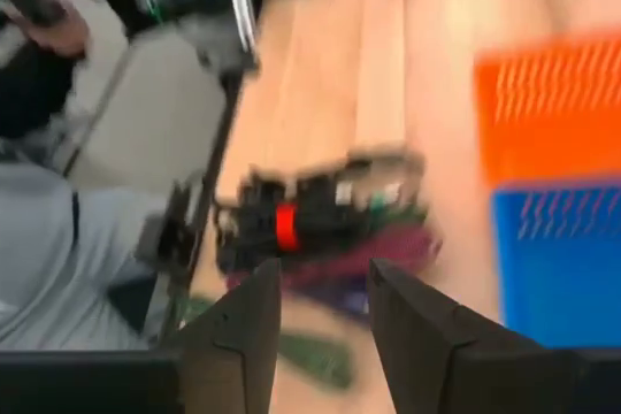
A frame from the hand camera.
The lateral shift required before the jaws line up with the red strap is 15 mm left.
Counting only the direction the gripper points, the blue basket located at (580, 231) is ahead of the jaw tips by 117 mm.
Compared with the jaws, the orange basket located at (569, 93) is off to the right.
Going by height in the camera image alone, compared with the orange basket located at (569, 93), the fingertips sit lower.
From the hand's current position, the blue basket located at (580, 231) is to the right.
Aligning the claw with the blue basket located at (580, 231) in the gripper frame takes 170 mm right and 39 mm down.
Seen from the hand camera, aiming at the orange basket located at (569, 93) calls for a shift up.
